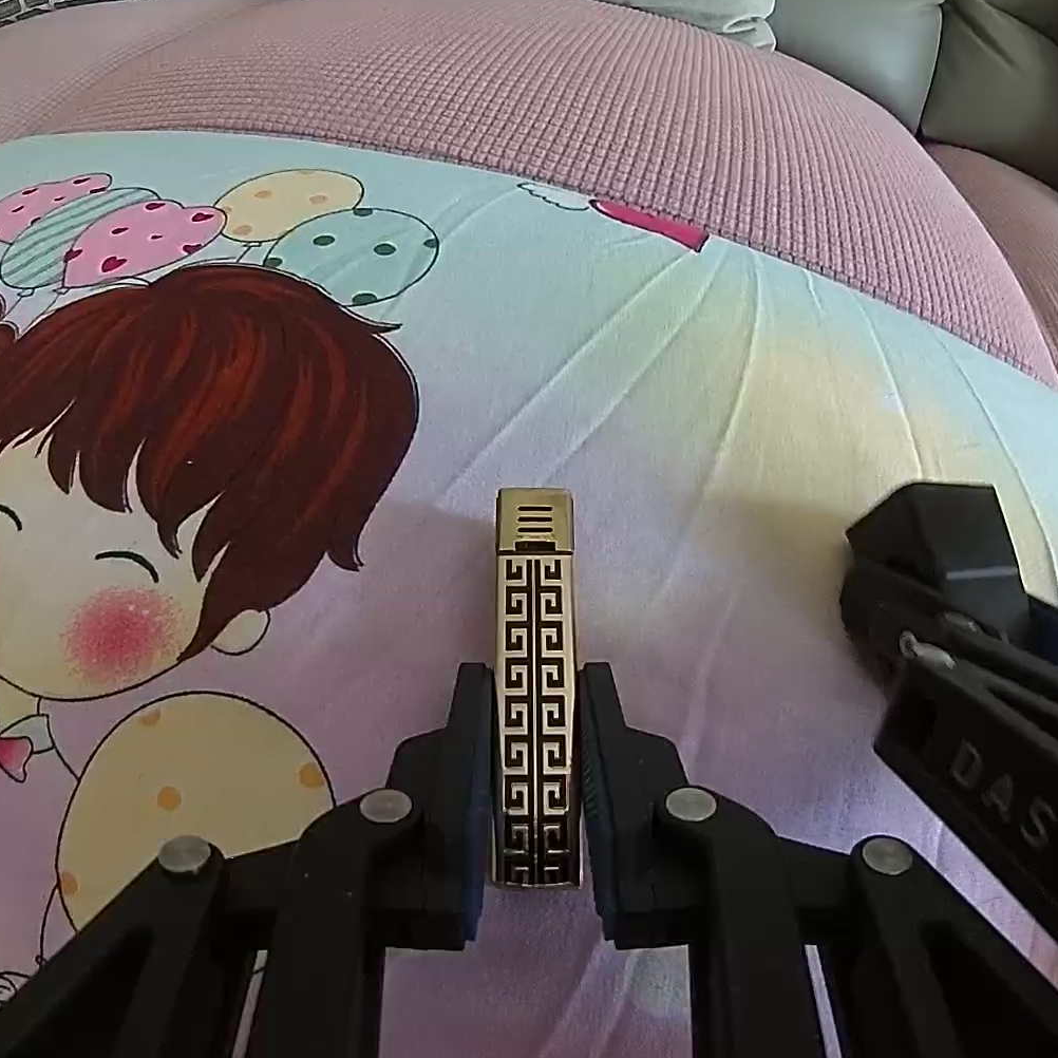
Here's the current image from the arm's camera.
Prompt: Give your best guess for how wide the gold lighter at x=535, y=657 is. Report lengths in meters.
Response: 0.015 m

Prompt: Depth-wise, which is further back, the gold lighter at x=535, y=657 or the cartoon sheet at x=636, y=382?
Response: The cartoon sheet

